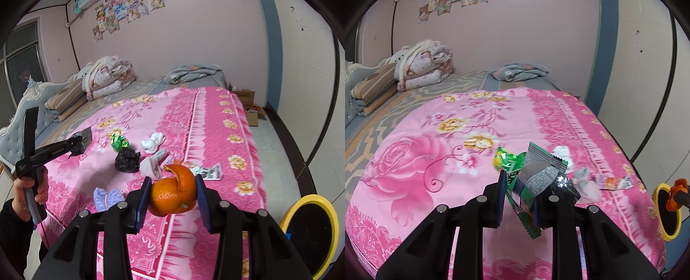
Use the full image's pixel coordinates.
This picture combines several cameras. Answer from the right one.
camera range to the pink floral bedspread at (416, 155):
11.1 inches
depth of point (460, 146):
13.2 inches
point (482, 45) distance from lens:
48.4 inches
